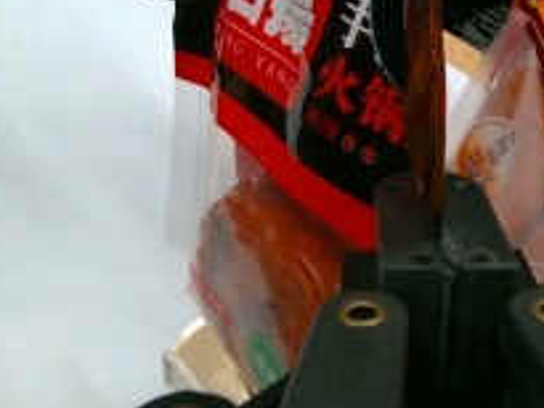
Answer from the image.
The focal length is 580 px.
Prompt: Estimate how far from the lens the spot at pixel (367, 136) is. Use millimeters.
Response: roughly 112 mm

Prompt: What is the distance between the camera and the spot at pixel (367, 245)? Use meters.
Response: roughly 0.125 m

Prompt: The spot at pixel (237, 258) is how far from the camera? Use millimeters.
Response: roughly 164 mm

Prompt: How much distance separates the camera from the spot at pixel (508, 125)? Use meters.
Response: roughly 0.203 m

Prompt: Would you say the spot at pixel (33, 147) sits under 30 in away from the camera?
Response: yep

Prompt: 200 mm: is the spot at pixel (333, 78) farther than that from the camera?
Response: nope

